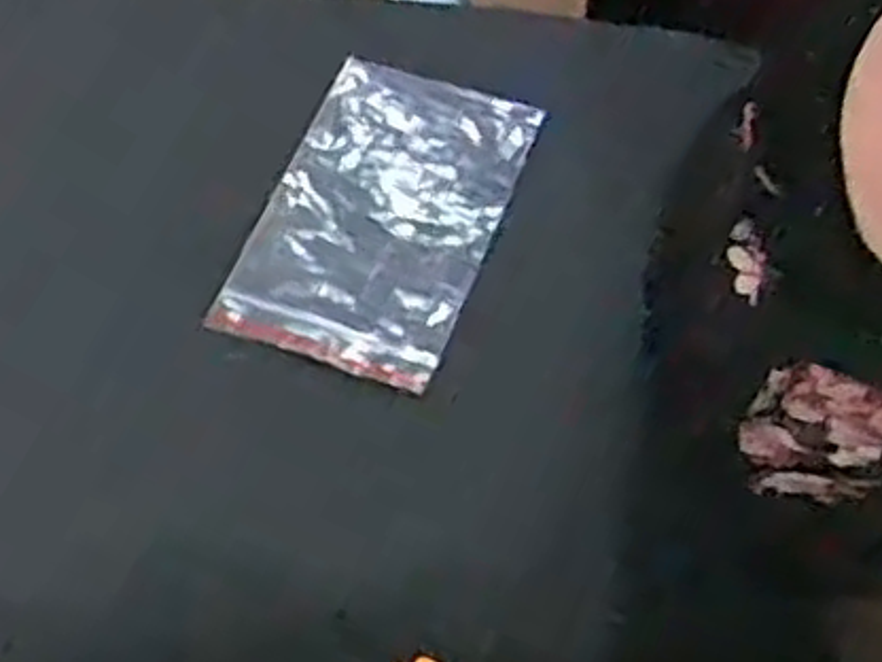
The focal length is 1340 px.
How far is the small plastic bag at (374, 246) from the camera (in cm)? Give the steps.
Edges: (441, 81), (316, 363)
Real size ≈ 9.7 cm
Size in the image = √((441 - 316)² + (363 - 81)²) = 308 px
Distance = focal length × real size / size in the image = 1340 × 9.7 / 308 = 42.2 cm
